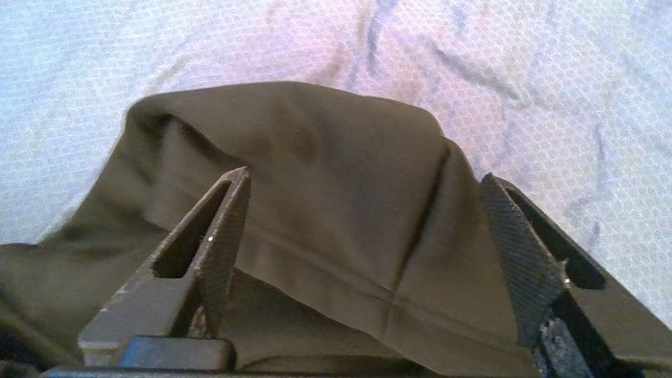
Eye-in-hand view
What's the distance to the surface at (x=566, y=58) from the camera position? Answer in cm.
The surface at (x=566, y=58) sits about 25.5 centimeters away.

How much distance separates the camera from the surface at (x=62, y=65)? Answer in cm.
Depth: 28.0 centimeters.

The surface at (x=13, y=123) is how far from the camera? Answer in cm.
The camera is 26.7 centimeters from the surface at (x=13, y=123).

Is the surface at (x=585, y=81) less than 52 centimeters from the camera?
yes

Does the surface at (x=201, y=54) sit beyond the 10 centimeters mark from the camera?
yes

